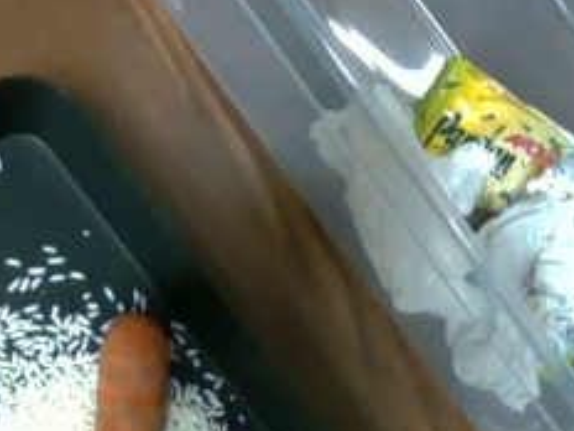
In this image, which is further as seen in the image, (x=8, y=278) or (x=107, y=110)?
(x=107, y=110)

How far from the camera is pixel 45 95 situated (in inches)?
12.80

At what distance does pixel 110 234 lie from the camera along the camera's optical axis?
1.104 feet

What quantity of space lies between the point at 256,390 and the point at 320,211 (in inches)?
3.36

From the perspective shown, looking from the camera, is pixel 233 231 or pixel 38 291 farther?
pixel 233 231

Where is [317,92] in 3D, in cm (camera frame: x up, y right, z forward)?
(4.4, 1.0, 30.3)

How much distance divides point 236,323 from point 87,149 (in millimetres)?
95

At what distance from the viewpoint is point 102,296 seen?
0.329 metres

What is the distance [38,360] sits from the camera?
0.313 m

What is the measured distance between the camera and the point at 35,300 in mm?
318

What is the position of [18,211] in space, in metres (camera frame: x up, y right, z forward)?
(0.002, -0.112, 0.324)

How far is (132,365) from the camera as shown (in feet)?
0.993

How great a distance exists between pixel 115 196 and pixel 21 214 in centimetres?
4.0

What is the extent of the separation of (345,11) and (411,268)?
13.9 cm

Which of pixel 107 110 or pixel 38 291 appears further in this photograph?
pixel 107 110

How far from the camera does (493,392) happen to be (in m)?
0.342

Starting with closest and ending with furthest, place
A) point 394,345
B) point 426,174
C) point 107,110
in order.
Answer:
point 426,174, point 107,110, point 394,345

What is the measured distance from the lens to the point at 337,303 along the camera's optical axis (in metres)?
0.371

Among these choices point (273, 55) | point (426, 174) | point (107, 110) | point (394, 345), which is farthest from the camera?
point (394, 345)

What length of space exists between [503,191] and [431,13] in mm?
98

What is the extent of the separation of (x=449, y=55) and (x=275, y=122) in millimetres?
111

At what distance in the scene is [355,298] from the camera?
375 millimetres

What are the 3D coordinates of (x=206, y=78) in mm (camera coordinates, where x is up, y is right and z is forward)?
(62, -38, 371)
